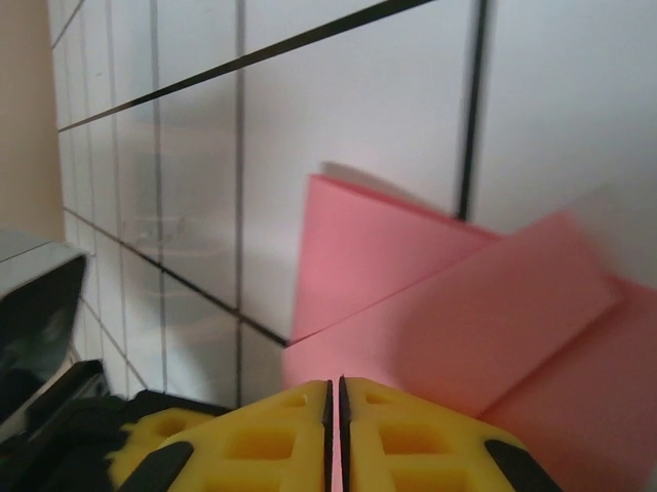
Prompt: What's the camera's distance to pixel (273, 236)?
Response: 144 millimetres

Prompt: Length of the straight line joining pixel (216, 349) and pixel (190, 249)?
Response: 52 millimetres

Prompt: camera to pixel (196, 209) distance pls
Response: 196 millimetres

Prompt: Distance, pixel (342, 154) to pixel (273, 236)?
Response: 44 millimetres

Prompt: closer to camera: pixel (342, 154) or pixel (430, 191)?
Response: Pixel (430, 191)

